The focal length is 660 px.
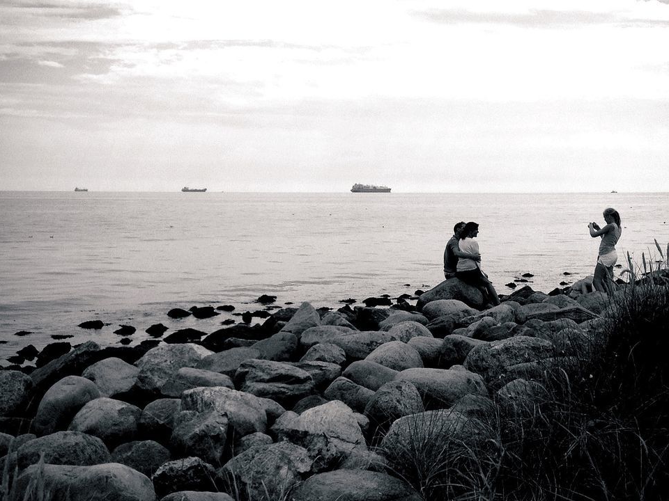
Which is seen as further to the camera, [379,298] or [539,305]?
[379,298]

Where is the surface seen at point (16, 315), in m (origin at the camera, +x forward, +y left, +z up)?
(15.98, 7.55, -1.55)

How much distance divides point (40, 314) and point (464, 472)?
14.4m

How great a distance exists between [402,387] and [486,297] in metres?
9.15

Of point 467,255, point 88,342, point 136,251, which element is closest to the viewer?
point 88,342

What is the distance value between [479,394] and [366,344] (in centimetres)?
373

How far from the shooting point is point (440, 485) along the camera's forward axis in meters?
4.00

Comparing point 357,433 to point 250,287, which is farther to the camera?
point 250,287

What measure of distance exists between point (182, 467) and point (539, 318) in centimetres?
623

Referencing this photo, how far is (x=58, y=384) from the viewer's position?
7.42m

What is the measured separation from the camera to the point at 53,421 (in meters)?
7.04

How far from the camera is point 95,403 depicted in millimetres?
6712

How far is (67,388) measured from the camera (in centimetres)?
731

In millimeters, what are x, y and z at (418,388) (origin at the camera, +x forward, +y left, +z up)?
(6341, -808, -1330)

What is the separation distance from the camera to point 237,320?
50.6 feet

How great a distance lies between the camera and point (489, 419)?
4.46 meters

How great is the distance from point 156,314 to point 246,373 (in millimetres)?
9180

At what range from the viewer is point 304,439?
5.34 m

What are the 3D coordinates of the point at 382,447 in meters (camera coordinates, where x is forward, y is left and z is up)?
(4.69, -0.34, -1.40)

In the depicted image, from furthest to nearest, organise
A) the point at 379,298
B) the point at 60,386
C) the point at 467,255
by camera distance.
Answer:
1. the point at 379,298
2. the point at 467,255
3. the point at 60,386

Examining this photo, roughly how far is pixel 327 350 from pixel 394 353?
3.36 feet

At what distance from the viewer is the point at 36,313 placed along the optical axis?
640 inches

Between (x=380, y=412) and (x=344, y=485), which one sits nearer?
(x=344, y=485)
